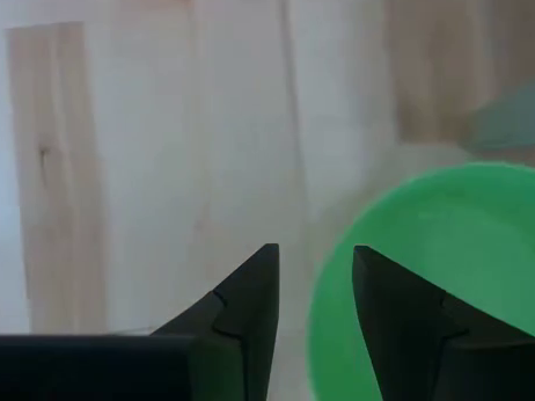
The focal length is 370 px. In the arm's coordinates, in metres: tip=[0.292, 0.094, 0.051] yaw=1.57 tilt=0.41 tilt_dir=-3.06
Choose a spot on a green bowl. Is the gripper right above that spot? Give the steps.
Green bowl: at (491, 227)
Going straight down, the gripper lands at: (309, 242)
Offset right in the image ≈ 0.072 m
Offset up in the image ≈ 0.007 m
Image right, in the arm's axes = (cos(yaw), sin(yaw)) = (cos(1.57), sin(1.57)) = (0.001, 1.000)
Image up, in the arm's axes = (-sin(yaw), cos(yaw)) = (-1.000, 0.001)
Move = offset right * image right + offset up * image up = 0.072 * (0.001, 1.000) + 0.007 * (-1.000, 0.001) = (-0.007, 0.072) m
Goal = tip + move = (0.292, 0.094) + (-0.007, 0.072) = (0.285, 0.166) m
Length of the move = sqrt((-0.007)^2 + 0.072^2) = 0.072 m
Lined up (within 0.02 m)? 0.072 >= 0.02, so no
